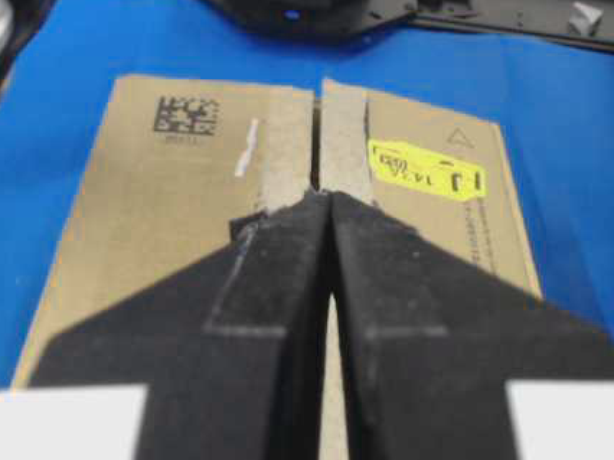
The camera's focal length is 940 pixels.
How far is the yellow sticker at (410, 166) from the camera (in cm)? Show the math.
Actual size ≈ 6.2 cm
Edge pixels: (369, 154), (487, 189)
Size in pixels = sqrt((487 - 369)^2 + (189 - 154)^2) = 123 px
Depth = focal length * actual size / size in pixels = 940 * 6.2 / 123 = 47.4 cm
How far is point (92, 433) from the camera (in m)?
0.080
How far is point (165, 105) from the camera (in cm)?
47.9
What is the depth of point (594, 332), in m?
0.096
